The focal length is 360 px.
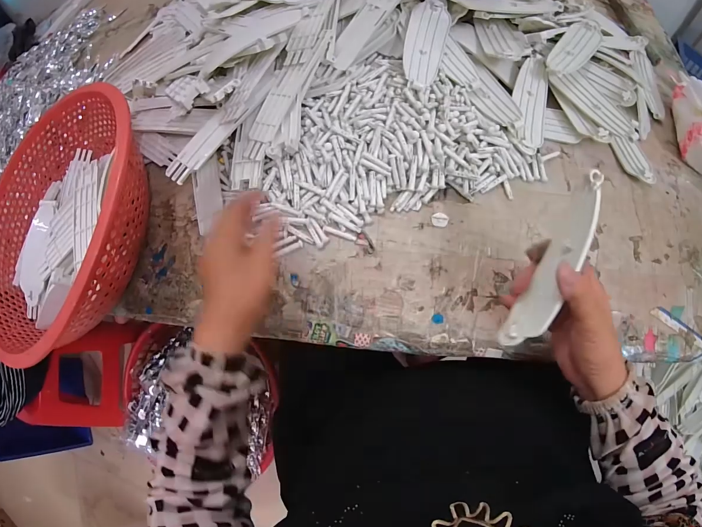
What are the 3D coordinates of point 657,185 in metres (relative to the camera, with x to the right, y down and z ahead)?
(0.423, -0.122, 0.364)

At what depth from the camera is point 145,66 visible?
0.509 metres

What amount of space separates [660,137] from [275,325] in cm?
62.9

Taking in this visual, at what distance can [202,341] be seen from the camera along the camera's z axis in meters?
0.289

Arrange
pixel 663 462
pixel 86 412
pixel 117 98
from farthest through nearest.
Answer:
pixel 86 412 → pixel 117 98 → pixel 663 462

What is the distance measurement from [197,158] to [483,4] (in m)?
0.412

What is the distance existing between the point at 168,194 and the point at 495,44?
0.492 m

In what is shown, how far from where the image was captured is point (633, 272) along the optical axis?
342 mm

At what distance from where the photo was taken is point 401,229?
395 mm

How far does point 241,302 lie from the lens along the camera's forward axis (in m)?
0.296

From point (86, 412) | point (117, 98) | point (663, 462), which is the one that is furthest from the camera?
point (86, 412)

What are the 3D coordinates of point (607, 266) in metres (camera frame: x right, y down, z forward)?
(0.297, -0.002, 0.347)

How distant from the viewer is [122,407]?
87.2 cm

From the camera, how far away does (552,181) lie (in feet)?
1.254

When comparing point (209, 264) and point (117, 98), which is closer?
point (209, 264)

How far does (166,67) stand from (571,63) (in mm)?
611

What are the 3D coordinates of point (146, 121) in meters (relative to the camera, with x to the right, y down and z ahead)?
(-0.299, -0.208, 0.434)

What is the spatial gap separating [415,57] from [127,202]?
0.376 meters

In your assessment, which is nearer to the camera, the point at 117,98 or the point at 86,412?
the point at 117,98

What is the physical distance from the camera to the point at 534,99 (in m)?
0.393

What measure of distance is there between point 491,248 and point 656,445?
274 mm

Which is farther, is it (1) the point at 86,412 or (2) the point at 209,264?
(1) the point at 86,412

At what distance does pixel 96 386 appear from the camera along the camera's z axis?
1220 mm
